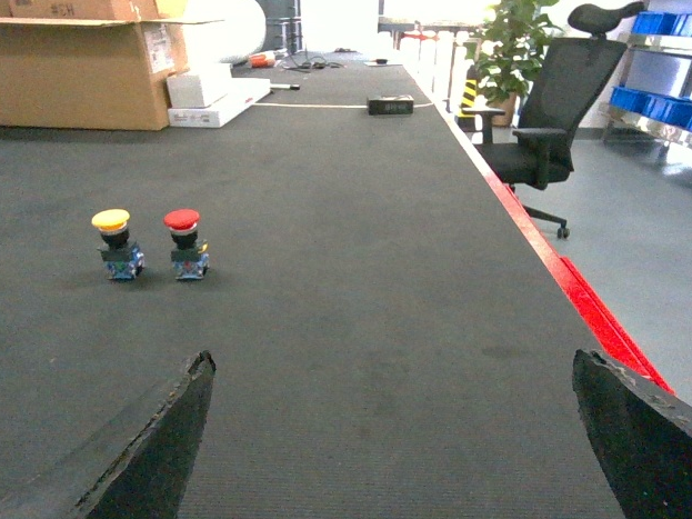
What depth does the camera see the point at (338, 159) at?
about 96.2 centimeters

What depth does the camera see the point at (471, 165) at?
about 93.9 centimeters

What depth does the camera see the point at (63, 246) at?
about 60.6 centimeters

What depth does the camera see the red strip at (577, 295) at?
about 52.2 centimeters

